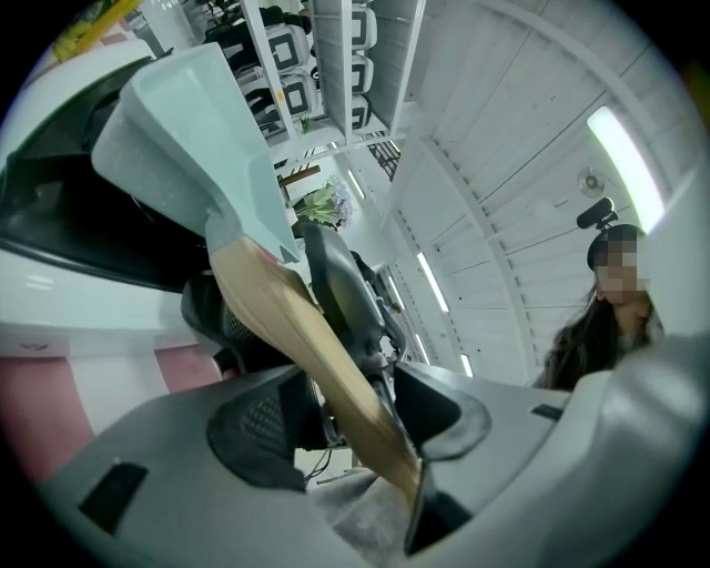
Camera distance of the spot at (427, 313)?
Depth: 408.4 cm.
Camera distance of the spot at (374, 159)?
Depth: 371.0 cm.
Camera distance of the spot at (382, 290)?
Depth: 452.9 cm.
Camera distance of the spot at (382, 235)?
Depth: 422.9 cm.
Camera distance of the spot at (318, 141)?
Depth: 131.1 cm.
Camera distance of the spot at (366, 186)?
Depth: 410.7 cm.
